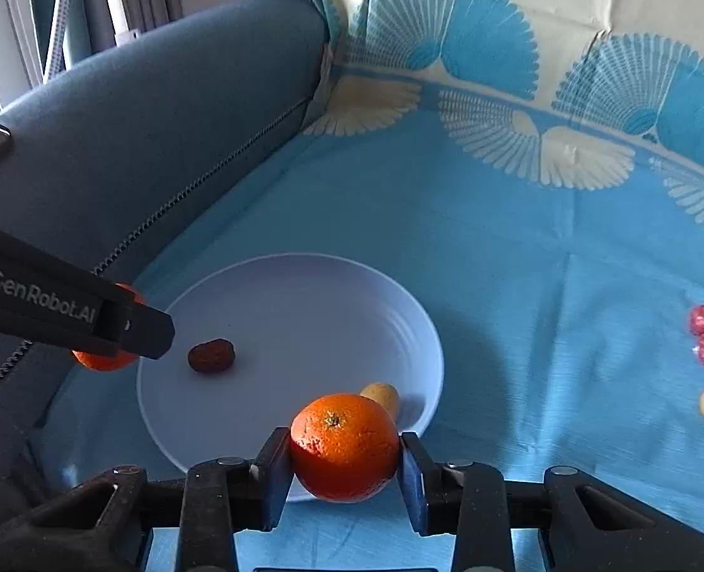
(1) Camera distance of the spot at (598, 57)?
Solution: 50.5 cm
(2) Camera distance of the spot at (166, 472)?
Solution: 26.0 cm
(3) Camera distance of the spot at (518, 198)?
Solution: 47.5 cm
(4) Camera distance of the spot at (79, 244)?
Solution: 31.6 cm
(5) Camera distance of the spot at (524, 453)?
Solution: 26.9 cm
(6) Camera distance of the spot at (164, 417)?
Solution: 27.2 cm
